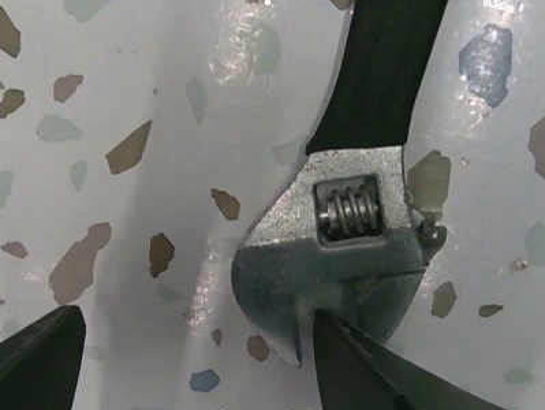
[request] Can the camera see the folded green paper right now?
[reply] no
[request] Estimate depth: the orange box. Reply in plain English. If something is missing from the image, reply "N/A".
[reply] N/A
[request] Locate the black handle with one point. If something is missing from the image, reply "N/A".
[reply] 409,23
